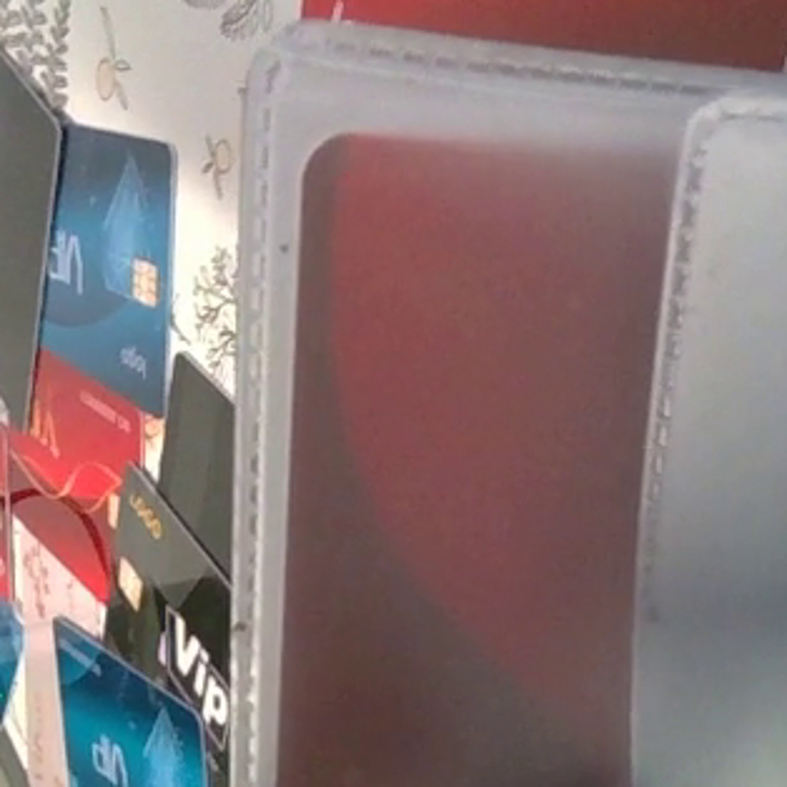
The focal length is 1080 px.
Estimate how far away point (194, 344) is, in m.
0.20
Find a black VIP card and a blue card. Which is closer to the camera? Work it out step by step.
Black VIP card: pixel (18, 146), depth ≈ 26.1 cm
Blue card: pixel (114, 221), depth ≈ 22.4 cm
Compare the depths: 22.4 < 26.1
Closer: blue card
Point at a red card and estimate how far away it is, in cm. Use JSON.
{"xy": [622, 16], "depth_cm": 11.5}
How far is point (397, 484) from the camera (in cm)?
7.4
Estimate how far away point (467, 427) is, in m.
0.07
